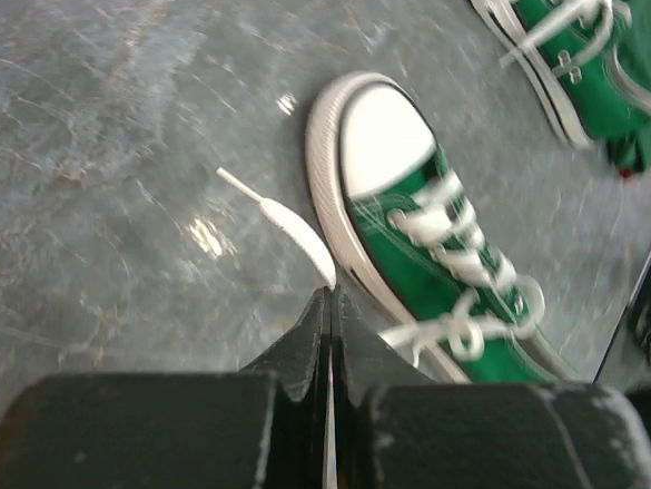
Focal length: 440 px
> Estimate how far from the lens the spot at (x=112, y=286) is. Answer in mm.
197 mm.
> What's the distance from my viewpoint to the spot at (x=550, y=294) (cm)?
39.8 cm.
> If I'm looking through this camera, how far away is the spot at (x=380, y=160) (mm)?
232 mm.
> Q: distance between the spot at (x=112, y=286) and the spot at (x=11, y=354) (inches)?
1.8 in.
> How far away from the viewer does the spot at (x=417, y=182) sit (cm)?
24.3 cm.
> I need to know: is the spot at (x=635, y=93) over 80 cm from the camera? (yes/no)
No.
